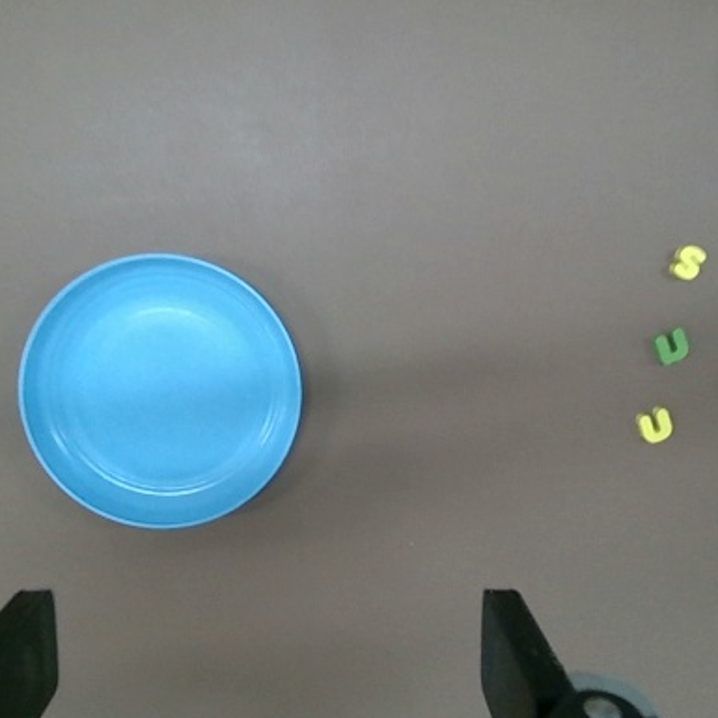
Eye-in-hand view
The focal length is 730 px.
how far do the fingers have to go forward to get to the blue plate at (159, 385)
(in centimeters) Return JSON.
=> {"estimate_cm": 36.3}
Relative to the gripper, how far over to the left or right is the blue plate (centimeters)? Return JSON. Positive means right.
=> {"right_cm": -10.5}
